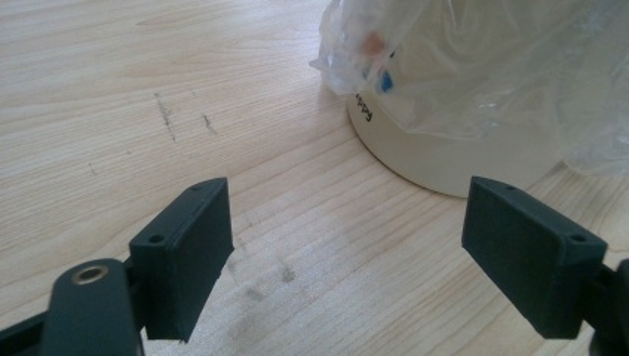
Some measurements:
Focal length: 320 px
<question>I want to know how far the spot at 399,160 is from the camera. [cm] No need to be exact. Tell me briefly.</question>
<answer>Roughly 17 cm from the viewpoint.</answer>
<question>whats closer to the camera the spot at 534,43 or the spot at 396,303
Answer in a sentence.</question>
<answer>The spot at 534,43 sits closer.</answer>
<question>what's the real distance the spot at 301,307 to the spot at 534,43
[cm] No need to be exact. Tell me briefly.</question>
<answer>Estimated: 13 cm.</answer>
